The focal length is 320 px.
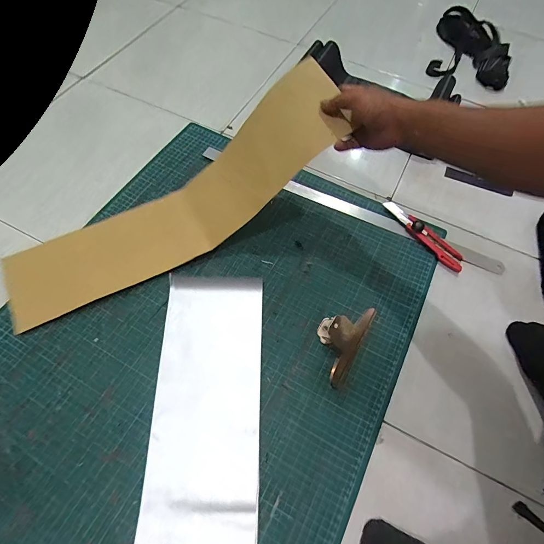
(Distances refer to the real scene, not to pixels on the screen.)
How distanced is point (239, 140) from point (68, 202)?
358 mm

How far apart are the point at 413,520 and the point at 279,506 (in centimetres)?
17.2

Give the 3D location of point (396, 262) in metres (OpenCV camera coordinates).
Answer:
(0.228, -0.018, 0.575)

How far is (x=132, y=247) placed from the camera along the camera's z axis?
54.9cm

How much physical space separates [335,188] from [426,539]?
564mm

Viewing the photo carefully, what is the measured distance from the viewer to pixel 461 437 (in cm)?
44.7

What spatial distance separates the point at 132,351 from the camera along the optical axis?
491mm

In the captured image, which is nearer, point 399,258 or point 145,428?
point 145,428

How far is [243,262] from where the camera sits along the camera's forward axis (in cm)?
56.0

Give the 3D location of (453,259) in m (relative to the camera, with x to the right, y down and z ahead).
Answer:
(0.328, -0.024, 0.564)

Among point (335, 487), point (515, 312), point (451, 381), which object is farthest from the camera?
point (515, 312)

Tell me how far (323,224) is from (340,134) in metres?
0.18

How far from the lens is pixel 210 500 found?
408mm

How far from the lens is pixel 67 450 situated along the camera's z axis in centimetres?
42.6

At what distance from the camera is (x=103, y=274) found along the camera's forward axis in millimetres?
533

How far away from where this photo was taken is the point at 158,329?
0.51 m

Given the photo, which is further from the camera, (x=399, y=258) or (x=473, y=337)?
(x=399, y=258)

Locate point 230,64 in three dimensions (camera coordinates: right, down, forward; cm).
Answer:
(-10.0, -50.7, 78.1)

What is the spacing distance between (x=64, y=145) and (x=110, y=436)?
58.4 cm

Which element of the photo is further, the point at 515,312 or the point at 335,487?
the point at 515,312

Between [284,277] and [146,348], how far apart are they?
248mm

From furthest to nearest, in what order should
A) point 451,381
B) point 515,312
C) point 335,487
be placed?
point 515,312 → point 451,381 → point 335,487

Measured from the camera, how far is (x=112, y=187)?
63.9 centimetres
